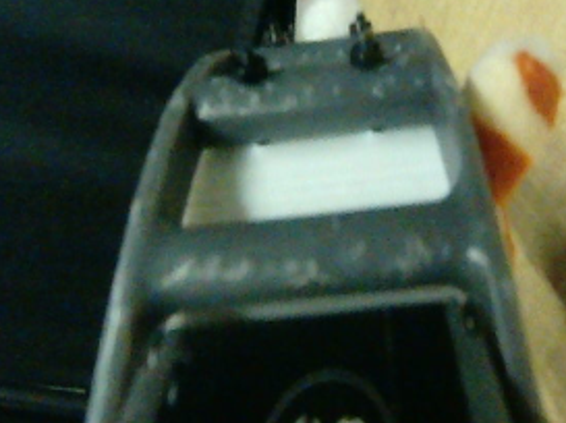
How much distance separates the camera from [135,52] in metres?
0.53

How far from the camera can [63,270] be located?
623mm

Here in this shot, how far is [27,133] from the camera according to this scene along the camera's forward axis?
1.815ft

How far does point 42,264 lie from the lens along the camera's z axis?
0.62 meters
